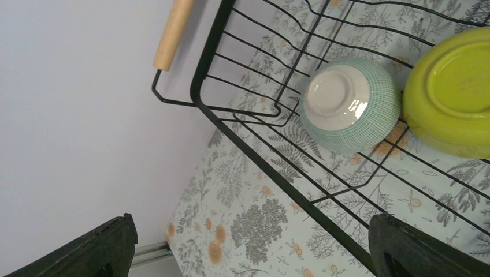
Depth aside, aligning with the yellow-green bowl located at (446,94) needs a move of 16 cm to the right and 2 cm up.
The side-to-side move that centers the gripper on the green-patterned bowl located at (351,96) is 10 cm to the right.
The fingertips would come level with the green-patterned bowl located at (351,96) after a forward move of 17 cm.
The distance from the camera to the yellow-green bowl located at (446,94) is 20 cm.
